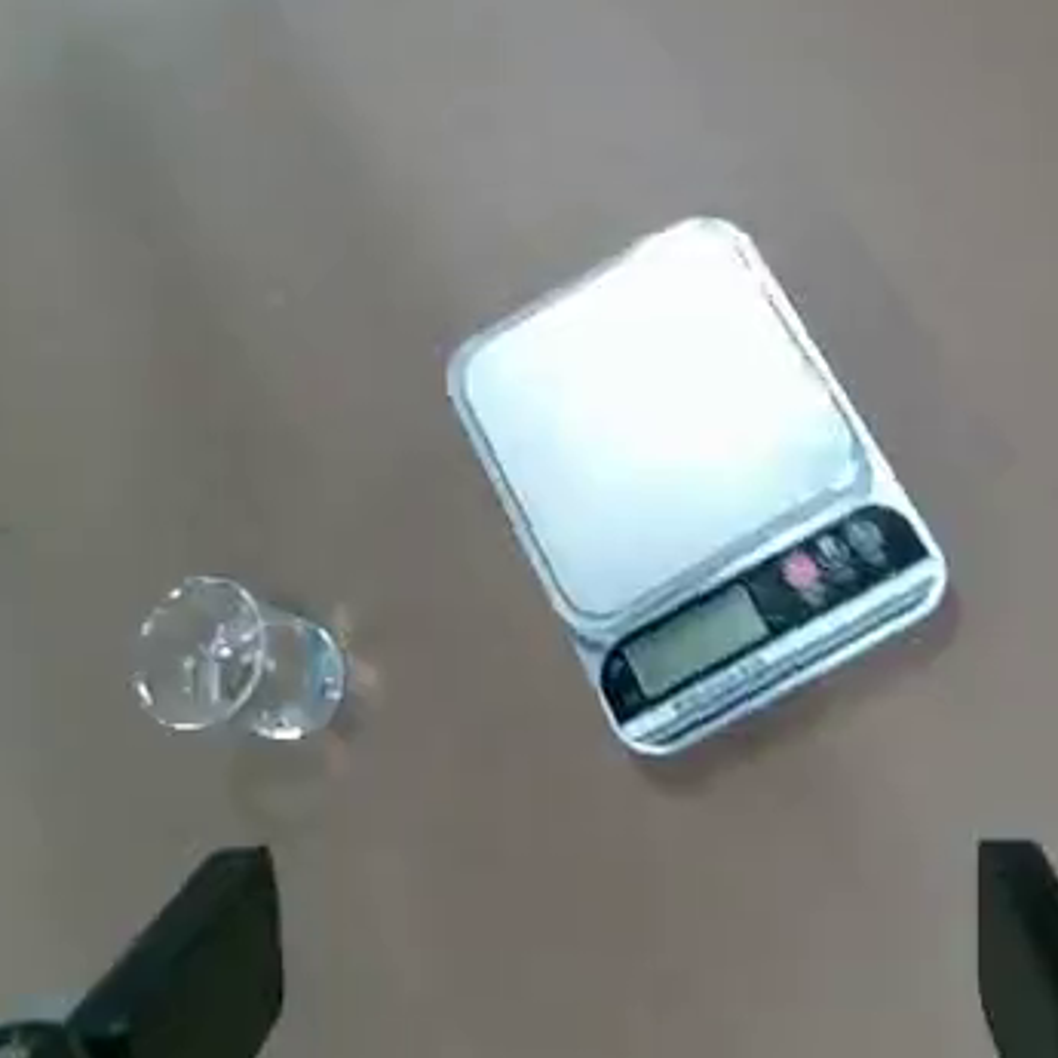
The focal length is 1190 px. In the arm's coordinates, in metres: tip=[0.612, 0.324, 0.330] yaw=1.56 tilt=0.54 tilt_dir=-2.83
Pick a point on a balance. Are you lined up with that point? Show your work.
Balance: pixel (722, 535)
Going straight down, the gripper lands at: (848, 898)
Offset right in the image ≈ -0.039 m
Offset up in the image ≈ 0.136 m
Image right, in the arm's axes = (cos(yaw), sin(yaw)) = (cos(1.56), sin(1.56)) = (0.011, 1.000)
Image up, in the arm's axes = (-sin(yaw), cos(yaw)) = (-1.000, 0.011)
Move = offset right · image right + offset up · image up = -0.039 · (0.011, 1.000) + 0.136 · (-1.000, 0.011) = (-0.136, -0.038) m
Target = tip + move = (0.612, 0.324) + (-0.136, -0.038) = (0.476, 0.286) m
Distance to move = √((-0.136)² + (-0.038)²) = 0.141 m
Lined up (within 0.02 m)? 0.141 ≥ 0.02, so no
